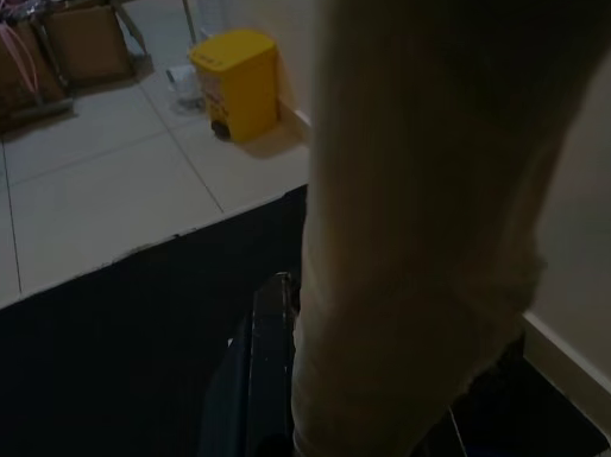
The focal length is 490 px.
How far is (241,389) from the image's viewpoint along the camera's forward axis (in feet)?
0.226

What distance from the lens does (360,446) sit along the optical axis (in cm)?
6.3

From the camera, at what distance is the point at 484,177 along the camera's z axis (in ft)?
0.165

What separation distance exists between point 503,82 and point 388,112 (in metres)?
0.011

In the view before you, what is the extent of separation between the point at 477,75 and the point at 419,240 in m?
0.018

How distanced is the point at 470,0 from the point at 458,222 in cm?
2.2

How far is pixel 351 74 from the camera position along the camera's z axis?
0.050 meters

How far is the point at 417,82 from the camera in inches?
1.86

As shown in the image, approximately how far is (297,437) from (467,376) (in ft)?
0.080

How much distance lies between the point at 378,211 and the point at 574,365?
3.119ft

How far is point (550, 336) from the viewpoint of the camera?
879 millimetres

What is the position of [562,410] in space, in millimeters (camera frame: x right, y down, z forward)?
(463, 328, 874)

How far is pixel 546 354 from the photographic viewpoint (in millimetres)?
899

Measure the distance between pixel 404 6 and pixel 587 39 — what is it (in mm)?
18

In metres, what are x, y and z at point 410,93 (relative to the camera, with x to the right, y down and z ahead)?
(0.010, -0.013, 0.048)

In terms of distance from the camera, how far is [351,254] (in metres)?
0.057

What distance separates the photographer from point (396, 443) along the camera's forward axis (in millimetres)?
64

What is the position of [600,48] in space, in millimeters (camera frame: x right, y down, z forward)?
(29, -18, 48)
